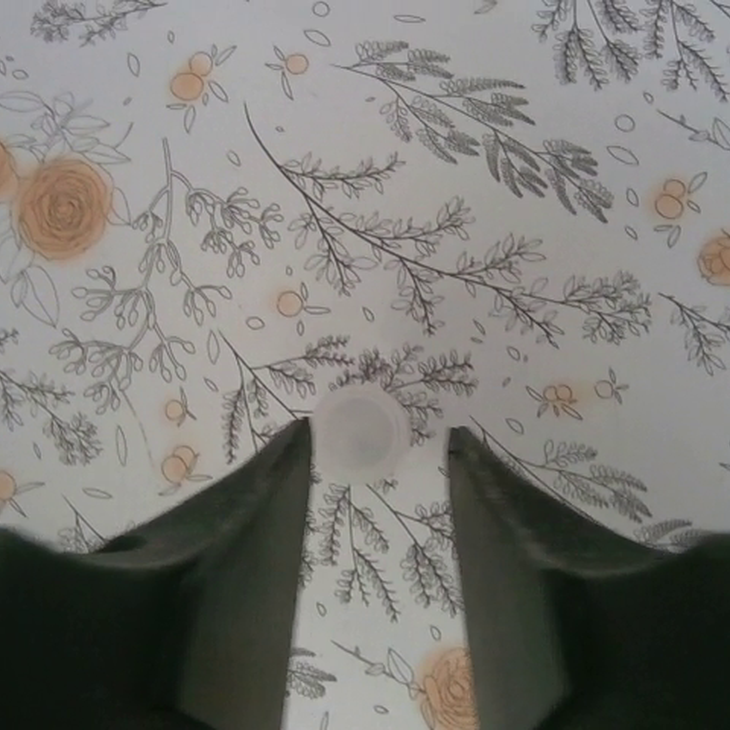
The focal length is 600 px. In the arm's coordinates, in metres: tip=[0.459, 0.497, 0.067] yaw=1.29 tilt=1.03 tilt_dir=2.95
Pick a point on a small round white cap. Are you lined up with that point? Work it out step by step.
Small round white cap: pixel (358, 432)
Going straight down, the gripper lands at: (401, 443)
Error right in the image ≈ -0.015 m
Error up in the image ≈ 0.004 m
Image right, in the arm's axes = (cos(yaw), sin(yaw)) = (cos(1.29), sin(1.29)) = (0.277, 0.961)
Image up, in the arm's axes = (-sin(yaw), cos(yaw)) = (-0.961, 0.277)
Move = error right × image right + error up × image up = -0.015 × (0.277, 0.961) + 0.004 × (-0.961, 0.277) = (-0.008, -0.013) m
New position = tip + move = (0.459, 0.497) + (-0.008, -0.013) = (0.451, 0.484) m
Distance to move = √((-0.008)² + (-0.013)²) = 0.015 m
Lined up (within 0.02 m)? 0.015 < 0.02, so yes
